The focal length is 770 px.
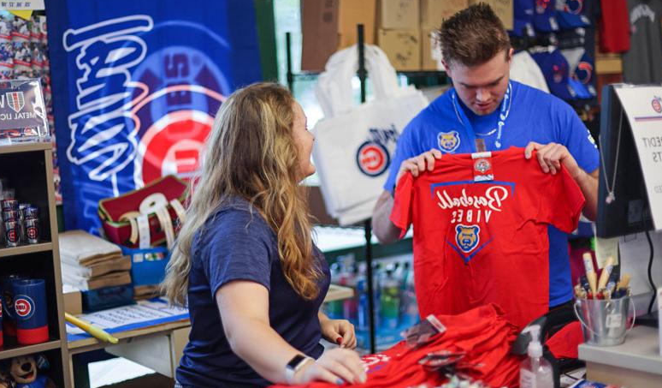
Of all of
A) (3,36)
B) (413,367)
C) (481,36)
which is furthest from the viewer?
(3,36)

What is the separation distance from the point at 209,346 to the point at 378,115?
7.75 feet

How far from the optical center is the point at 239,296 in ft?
5.11

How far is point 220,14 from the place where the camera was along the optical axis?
163 inches

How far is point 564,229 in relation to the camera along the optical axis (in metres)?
2.45

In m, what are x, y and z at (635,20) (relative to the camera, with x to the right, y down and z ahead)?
(2.31, -1.32, 5.82)

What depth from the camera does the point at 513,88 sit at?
265cm

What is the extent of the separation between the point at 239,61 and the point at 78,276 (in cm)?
156

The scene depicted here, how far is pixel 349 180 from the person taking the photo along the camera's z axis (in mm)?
3982

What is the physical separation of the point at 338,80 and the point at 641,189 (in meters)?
2.35

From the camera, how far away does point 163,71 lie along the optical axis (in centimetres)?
399

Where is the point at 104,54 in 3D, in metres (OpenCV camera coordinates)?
(-1.12, -0.69, 3.79)

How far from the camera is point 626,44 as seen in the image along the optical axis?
554 cm

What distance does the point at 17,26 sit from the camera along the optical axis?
347 centimetres

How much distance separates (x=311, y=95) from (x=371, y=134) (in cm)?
96

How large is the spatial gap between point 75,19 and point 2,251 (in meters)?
1.44

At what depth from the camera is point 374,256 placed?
5225 mm

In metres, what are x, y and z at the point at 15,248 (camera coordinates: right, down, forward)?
(-1.11, 0.19, 2.69)

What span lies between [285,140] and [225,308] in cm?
46

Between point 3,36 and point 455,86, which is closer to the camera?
point 455,86

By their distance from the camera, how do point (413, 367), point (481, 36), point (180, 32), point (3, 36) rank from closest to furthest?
1. point (413, 367)
2. point (481, 36)
3. point (3, 36)
4. point (180, 32)

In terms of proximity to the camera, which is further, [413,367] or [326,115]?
[326,115]
